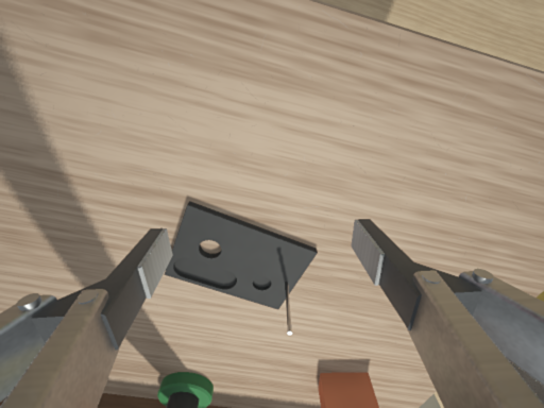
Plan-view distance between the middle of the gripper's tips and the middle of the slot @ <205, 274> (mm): 168
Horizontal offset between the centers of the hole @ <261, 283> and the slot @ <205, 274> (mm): 69
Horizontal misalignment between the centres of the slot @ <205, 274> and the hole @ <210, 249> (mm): 38
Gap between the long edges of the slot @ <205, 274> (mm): 33
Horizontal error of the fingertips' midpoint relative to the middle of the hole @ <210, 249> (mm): 131
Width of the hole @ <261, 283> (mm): 23
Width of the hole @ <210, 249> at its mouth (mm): 26
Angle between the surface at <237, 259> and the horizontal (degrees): 0
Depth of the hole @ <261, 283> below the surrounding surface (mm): 5
